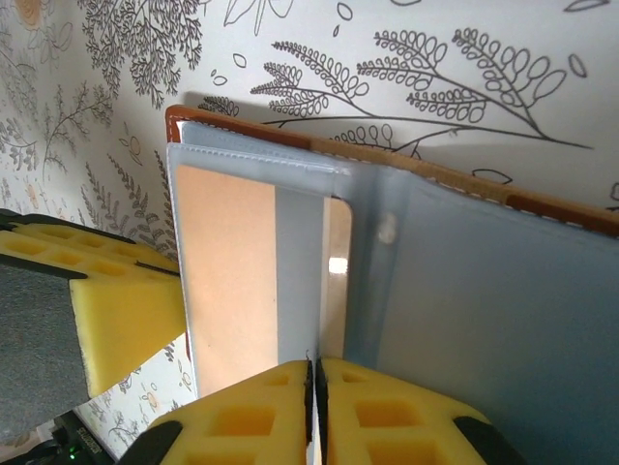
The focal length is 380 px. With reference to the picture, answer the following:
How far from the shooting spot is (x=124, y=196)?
0.167 metres

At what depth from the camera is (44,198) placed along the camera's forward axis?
0.817 ft

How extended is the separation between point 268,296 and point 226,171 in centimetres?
3.5

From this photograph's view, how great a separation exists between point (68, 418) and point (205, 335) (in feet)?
1.123

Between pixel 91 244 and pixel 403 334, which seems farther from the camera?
pixel 91 244

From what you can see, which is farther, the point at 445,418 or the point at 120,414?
the point at 120,414

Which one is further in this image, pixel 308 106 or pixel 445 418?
pixel 308 106

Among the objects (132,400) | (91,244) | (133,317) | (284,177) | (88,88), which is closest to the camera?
(284,177)

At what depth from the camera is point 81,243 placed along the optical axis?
0.436ft

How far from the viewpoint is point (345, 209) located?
0.078 m

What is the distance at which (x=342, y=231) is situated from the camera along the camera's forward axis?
0.080m

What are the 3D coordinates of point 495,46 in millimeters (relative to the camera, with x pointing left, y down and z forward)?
(-30, -30, 61)

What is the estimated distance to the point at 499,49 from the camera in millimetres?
61

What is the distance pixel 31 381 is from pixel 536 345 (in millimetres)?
125

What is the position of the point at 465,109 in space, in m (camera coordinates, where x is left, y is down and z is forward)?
(-0.027, -0.022, 0.067)

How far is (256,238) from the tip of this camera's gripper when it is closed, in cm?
3.8

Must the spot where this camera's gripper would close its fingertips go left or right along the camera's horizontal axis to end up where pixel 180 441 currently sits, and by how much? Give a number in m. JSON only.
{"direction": "left", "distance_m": 0.022}

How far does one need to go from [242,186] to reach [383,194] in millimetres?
38

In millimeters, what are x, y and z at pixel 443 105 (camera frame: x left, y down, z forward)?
(-24, -23, 69)

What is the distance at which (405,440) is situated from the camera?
58 millimetres

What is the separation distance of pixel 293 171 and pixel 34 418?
10.2 cm

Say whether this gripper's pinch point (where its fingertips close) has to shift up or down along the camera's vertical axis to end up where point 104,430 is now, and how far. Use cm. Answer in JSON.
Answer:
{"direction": "down", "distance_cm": 12.6}

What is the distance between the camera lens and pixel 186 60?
0.376 ft

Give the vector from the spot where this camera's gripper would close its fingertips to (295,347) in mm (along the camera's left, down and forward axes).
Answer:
(6, -5, 7)

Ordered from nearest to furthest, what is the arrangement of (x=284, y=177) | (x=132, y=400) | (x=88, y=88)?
(x=284, y=177) < (x=88, y=88) < (x=132, y=400)

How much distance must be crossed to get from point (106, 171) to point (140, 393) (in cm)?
13.3

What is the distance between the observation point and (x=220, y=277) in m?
0.113
